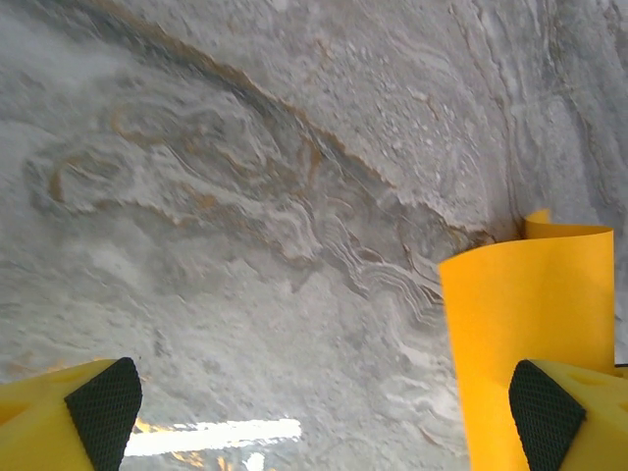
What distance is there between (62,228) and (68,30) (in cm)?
5.8

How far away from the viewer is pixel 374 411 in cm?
19.0

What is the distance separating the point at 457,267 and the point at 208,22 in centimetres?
16.7

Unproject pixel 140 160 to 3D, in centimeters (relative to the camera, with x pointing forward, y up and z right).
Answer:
(12.6, 2.5, -5.8)

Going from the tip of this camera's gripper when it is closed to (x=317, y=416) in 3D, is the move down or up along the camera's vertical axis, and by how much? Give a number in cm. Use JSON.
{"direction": "down", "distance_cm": 4.6}

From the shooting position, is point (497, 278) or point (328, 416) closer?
point (328, 416)

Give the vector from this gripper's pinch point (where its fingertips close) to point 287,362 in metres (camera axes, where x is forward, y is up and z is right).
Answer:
(0.068, -0.018, -0.014)

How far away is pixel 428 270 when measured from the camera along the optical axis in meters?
0.20

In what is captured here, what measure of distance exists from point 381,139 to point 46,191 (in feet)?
0.44

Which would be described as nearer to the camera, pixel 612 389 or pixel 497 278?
pixel 612 389

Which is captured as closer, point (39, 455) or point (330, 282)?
point (39, 455)

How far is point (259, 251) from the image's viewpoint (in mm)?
151

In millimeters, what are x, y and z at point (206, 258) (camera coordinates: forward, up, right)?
(140, -8, -41)

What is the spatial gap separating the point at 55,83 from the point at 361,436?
0.19 m

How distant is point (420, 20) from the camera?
190mm

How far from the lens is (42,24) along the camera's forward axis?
4.30 inches

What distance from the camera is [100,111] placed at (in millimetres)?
118

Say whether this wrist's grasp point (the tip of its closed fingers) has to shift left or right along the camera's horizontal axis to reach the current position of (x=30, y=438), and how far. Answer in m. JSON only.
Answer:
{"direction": "left", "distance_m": 0.047}

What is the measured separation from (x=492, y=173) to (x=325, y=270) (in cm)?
13.0

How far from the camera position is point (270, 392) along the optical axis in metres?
0.16

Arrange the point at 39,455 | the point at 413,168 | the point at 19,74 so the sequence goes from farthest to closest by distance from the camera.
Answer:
the point at 413,168 → the point at 19,74 → the point at 39,455

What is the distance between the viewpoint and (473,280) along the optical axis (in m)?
0.21

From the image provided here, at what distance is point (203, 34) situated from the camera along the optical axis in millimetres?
134

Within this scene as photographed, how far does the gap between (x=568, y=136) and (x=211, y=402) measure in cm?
29.4

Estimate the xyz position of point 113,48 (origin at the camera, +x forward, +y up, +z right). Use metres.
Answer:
(0.119, 0.059, -0.064)

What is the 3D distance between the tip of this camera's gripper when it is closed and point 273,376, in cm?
7.2

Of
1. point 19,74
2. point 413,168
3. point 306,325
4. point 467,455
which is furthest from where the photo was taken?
point 467,455
